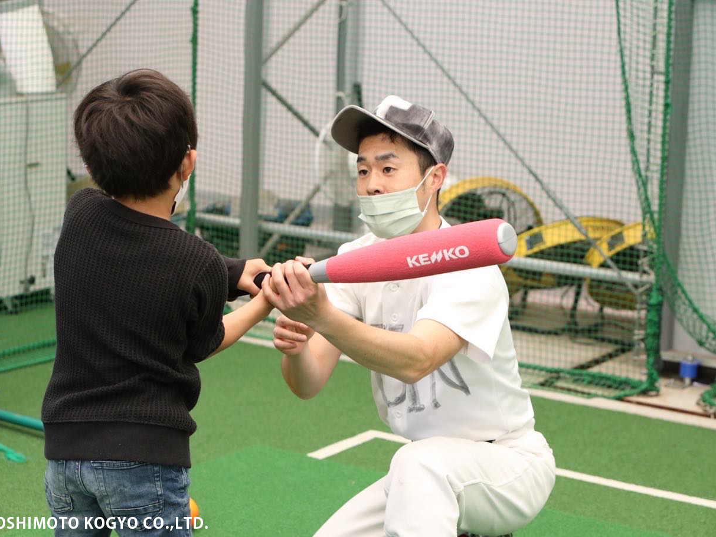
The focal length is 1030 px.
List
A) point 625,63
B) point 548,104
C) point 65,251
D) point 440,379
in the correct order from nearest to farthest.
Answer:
1. point 65,251
2. point 440,379
3. point 625,63
4. point 548,104

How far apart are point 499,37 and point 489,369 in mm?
4510

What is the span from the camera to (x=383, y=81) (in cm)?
721

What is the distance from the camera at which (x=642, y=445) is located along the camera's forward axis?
176 inches

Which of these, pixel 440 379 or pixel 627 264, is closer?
pixel 440 379

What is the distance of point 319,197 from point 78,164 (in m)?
1.87

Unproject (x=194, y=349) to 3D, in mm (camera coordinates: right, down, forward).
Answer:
(-328, 163, 2078)

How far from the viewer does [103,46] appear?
7901 mm

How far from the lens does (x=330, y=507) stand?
3616 mm

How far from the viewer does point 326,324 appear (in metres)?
2.11

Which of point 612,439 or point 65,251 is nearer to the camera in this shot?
point 65,251

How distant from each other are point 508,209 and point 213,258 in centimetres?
441

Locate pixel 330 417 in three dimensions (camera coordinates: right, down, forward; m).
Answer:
(-0.13, 0.68, 4.73)

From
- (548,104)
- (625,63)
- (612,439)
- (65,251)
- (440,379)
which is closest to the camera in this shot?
(65,251)

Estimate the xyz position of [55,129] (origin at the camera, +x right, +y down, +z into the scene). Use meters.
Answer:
(-1.90, -0.87, 6.50)

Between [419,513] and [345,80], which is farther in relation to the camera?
[345,80]

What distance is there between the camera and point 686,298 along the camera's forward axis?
201 inches

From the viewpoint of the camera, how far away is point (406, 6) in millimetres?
7135

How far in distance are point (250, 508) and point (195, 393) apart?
5.17 feet

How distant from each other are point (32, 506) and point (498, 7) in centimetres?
443

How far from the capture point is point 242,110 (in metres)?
7.78

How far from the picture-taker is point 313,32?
7560mm

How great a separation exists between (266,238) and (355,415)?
262 centimetres
